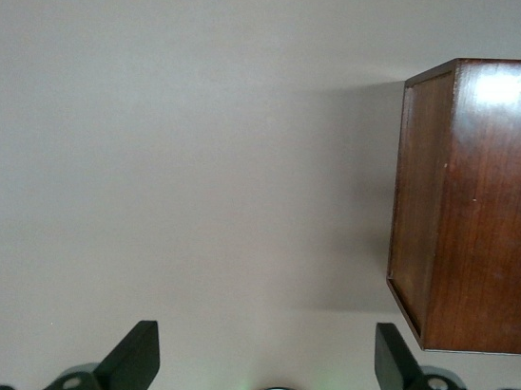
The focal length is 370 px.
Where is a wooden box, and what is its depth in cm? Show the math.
Location: (491, 256)
Edge pixels: (489, 60), (489, 351)
Span in the image = 351 - 60 = 291 px
Real span ≈ 33.9 cm
Distance = focal length * real span / span in the image = 370 * 33.9 / 291 = 43.1 cm
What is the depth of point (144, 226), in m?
0.652
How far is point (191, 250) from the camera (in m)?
0.658
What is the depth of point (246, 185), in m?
0.631
